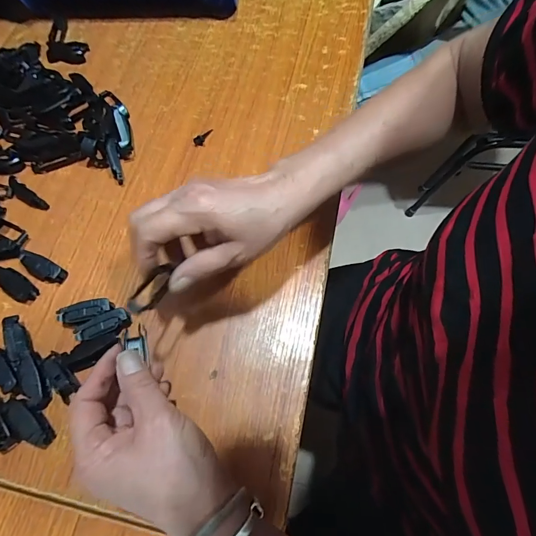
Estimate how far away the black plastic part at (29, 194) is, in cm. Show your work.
Edge pixels: (8, 179), (47, 210)
Physical size ≈ 5.6 cm
Size in pixels = √((47 − 8)² + (210 − 179)²) = 50 px
Focal length ≈ 350 px
Depth = focal length × physical size ÷ size in pixels = 350 × 5.6 ÷ 50 = 39.2 cm
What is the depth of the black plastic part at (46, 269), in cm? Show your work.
Edge pixels: (19, 255), (64, 281)
Physical size ≈ 5.2 cm
Size in pixels = √((64 − 19)² + (281 − 255)²) = 52 px
Depth = focal length × physical size ÷ size in pixels = 350 × 5.2 ÷ 52 = 35.0 cm
